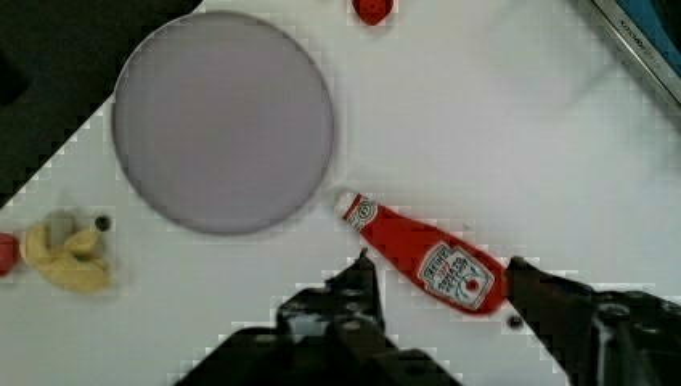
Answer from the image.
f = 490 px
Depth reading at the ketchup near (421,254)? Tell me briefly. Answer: It's about 0.532m away.
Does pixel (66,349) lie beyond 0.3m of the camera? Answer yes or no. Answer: Yes
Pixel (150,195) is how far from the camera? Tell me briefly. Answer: Looks like 0.535m.
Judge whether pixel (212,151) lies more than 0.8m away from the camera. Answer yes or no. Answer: No
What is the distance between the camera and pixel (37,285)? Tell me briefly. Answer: 0.550m or so.
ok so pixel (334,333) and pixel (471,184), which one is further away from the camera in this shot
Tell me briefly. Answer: It's pixel (471,184).
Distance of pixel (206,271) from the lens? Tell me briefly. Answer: About 0.562m from the camera.
